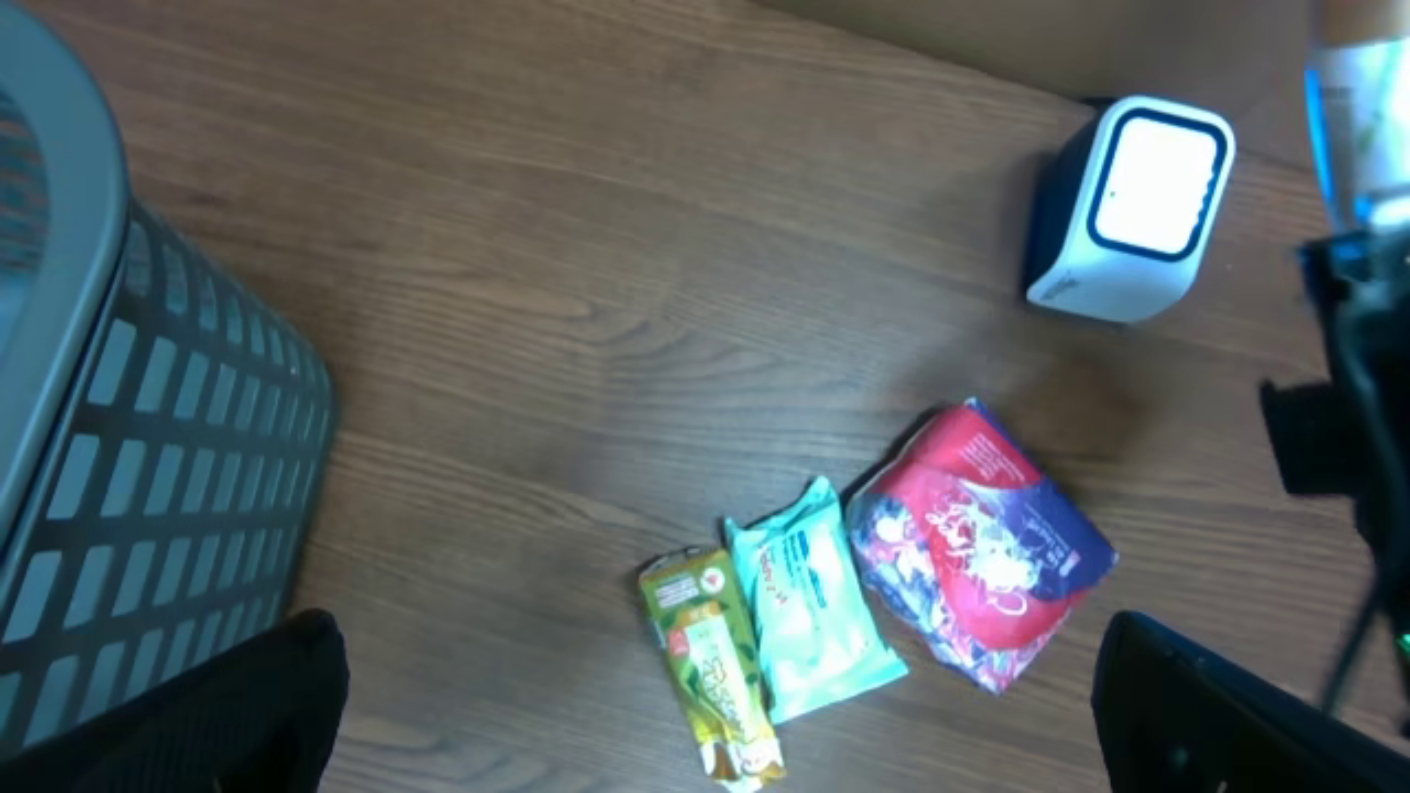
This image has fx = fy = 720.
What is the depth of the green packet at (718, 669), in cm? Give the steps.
Physical span ≈ 5.0 cm
Opposite edges: (674, 685), (757, 657)
Span in the image = √((757 − 674)² + (685 − 657)²) = 88 px
Distance = focal length × physical span / span in the image = 720 × 5.0 / 88 = 40.9 cm
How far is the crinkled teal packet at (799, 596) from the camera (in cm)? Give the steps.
Physical span ≈ 11.6 cm
Opposite edges: (768, 519), (841, 699)
Span in the image = √((841 − 768)² + (699 − 519)²) = 194 px
Distance = focal length × physical span / span in the image = 720 × 11.6 / 194 = 43.1 cm
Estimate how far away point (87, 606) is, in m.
0.232
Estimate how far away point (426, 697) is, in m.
0.435
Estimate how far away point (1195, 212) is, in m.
0.444
